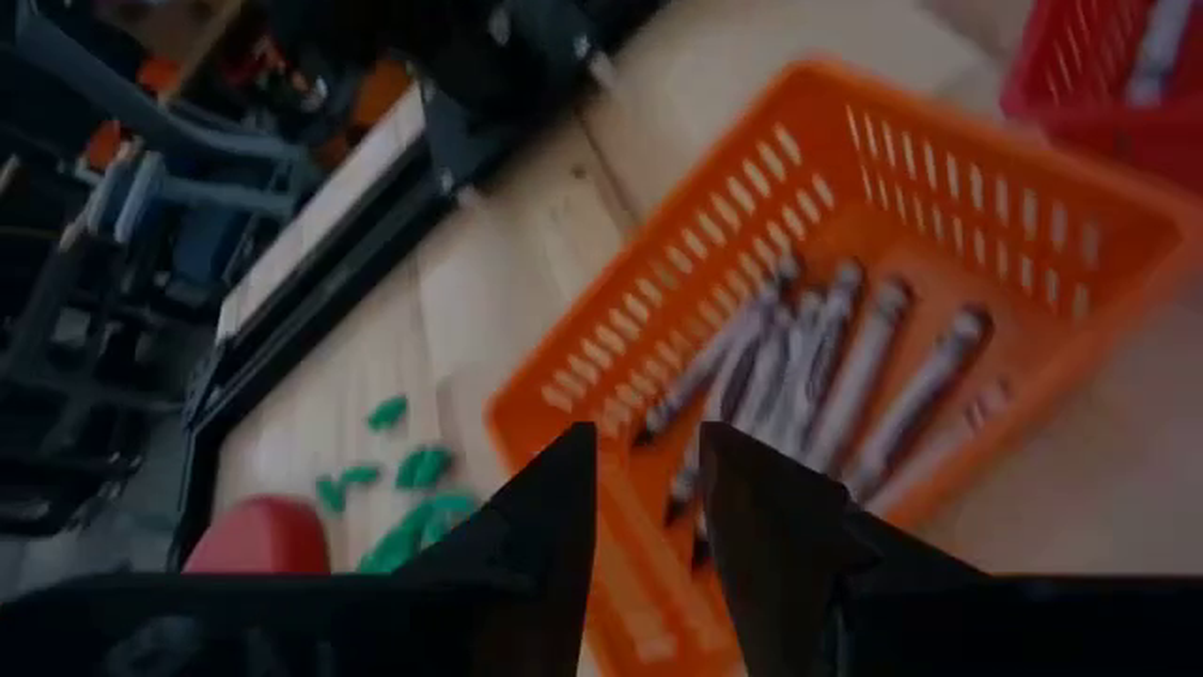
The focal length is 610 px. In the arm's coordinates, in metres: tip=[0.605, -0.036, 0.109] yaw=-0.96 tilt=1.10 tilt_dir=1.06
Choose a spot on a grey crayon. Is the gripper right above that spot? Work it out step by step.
Grey crayon: at (953, 350)
Spot straight below the gripper: (851, 552)
Offset right in the picture ≈ 0.041 m
Offset up in the picture ≈ 0.046 m
Picture right, in the arm's axes = (cos(yaw), sin(yaw)) = (cos(-0.96), sin(-0.96)) = (0.574, -0.819)
Picture up, in the arm's axes = (-sin(yaw), cos(yaw)) = (0.819, 0.574)
Move = offset right × picture right + offset up × picture up = 0.041 × (0.574, -0.819) + 0.046 × (0.819, 0.574) = (0.061, -0.007) m
Target = tip + move = (0.605, -0.036) + (0.061, -0.007) = (0.666, -0.043) m
Distance to move = √(0.061² + (-0.007)²) = 0.061 m
Lined up (within 0.02 m)? 0.061 ≥ 0.02, so no
